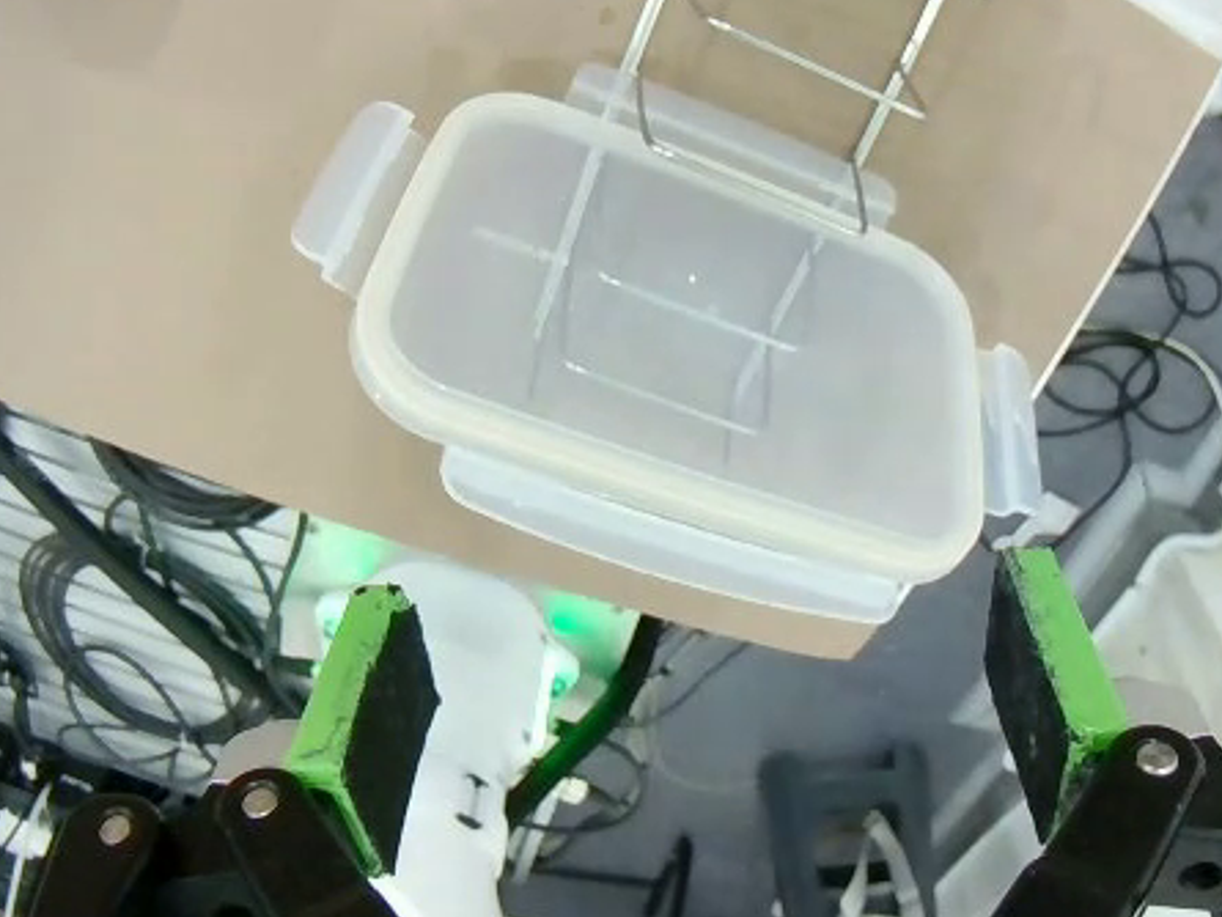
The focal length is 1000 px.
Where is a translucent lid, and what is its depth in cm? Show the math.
Pixel: (676, 358)
Endpoints: (389, 234), (979, 442)
Size in pixels = √((979 - 389)² + (442 - 234)²) = 626 px
Actual size ≈ 18.2 cm
Depth = focal length · actual size / size in pixels = 1000 · 18.2 / 626 = 29.1 cm
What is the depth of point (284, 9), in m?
0.33
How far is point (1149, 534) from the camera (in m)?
1.64
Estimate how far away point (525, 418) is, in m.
0.24
